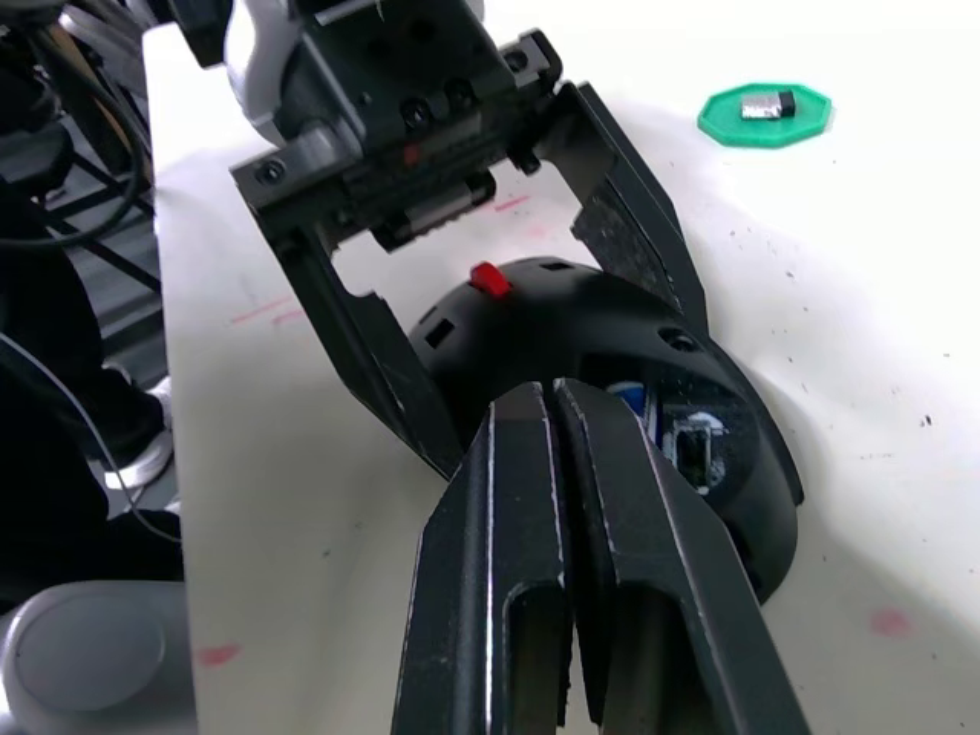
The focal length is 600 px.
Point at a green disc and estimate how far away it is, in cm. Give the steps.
Pixel: (720, 118)
Edge pixels: (700, 115), (829, 115)
Size in the image = 829 - 700 = 129 px
Real size ≈ 4.5 cm
Depth = focal length × real size / size in the image = 600 × 4.5 / 129 = 20.9 cm
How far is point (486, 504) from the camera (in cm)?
6.4
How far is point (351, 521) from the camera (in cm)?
14.5
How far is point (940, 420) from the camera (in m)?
0.129
